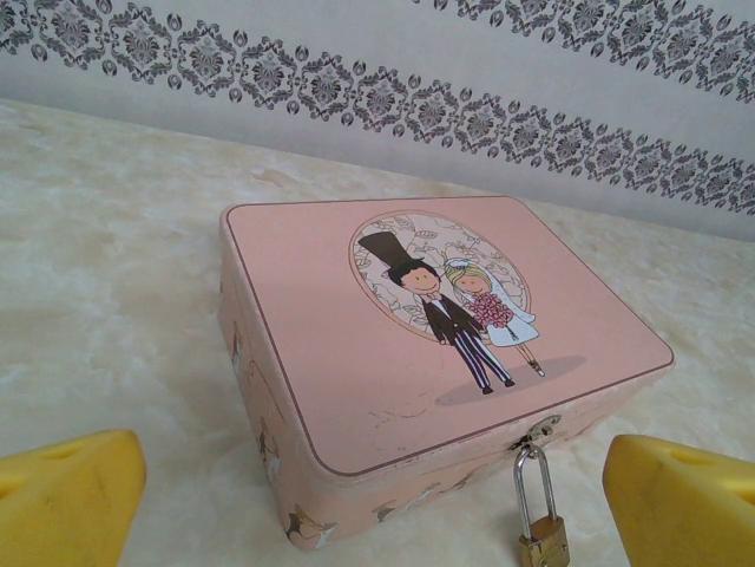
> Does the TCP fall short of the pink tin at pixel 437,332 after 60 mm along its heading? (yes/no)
Yes.
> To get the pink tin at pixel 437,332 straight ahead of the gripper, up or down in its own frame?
Down.
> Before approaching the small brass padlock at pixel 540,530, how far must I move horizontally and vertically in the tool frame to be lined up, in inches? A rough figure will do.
Right 4 in; down 6 in.
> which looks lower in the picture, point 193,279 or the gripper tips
The gripper tips.
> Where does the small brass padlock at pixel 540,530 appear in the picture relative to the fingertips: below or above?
Below.
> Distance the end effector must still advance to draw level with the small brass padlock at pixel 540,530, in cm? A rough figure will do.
~10 cm.
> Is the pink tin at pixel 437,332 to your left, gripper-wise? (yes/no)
No.
